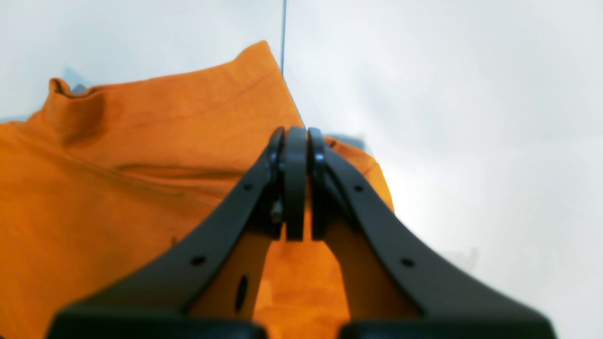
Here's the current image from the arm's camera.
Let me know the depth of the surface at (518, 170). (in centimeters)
About 13 cm from the camera.
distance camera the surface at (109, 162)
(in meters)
Maybe 0.14 m.
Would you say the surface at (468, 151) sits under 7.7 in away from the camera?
Yes
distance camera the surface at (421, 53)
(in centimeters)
13 cm from the camera.
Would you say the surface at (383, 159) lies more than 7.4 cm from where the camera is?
Yes
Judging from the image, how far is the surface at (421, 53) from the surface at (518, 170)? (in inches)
3 in or so.
